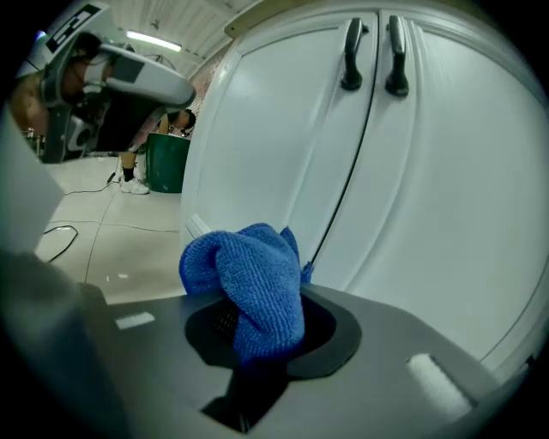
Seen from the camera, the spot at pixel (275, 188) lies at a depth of 4.8 inches.
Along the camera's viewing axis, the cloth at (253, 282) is 2.2 inches out.
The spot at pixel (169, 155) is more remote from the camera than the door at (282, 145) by 28.6 inches.
